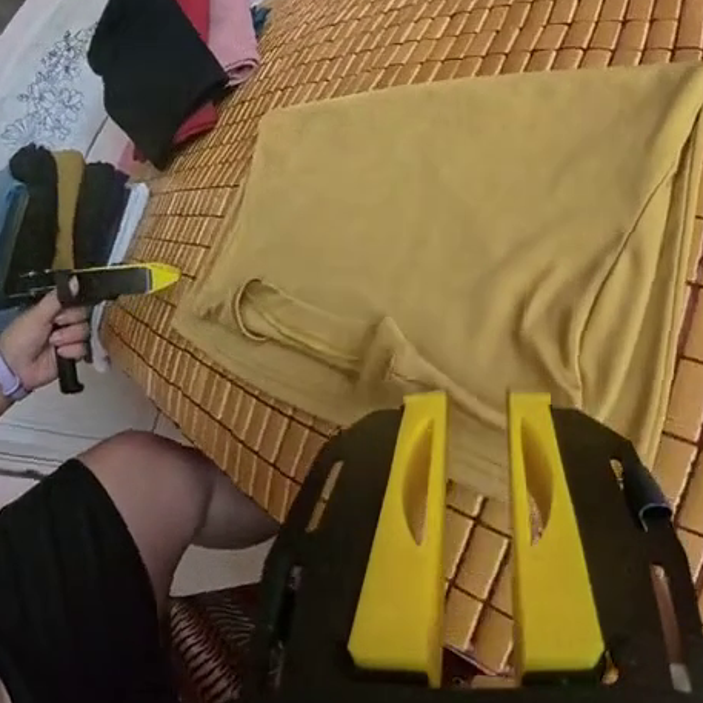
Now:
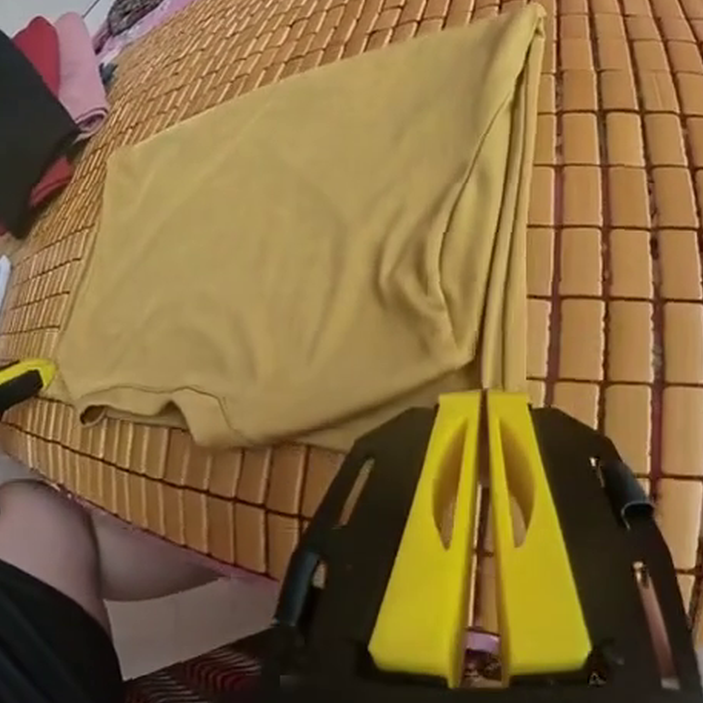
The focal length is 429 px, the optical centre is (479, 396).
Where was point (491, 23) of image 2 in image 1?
[662, 74]
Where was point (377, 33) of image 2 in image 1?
[540, 51]
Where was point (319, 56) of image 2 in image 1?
[478, 63]
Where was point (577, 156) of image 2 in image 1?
out of view
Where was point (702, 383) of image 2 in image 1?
out of view
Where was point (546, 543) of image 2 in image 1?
moved
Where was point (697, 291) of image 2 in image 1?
out of view
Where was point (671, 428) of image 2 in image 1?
out of view
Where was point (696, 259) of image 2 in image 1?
out of view
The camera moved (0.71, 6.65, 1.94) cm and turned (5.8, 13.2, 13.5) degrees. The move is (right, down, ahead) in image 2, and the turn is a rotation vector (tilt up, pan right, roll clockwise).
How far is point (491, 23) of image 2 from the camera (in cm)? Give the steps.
Match in image 1: (662, 74)
Lens distortion: too large to triangulate
Depth ≈ 23.8 cm
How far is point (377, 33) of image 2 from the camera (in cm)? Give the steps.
Match in image 1: (540, 51)
Lens distortion: too large to triangulate
Depth ≈ 28.2 cm
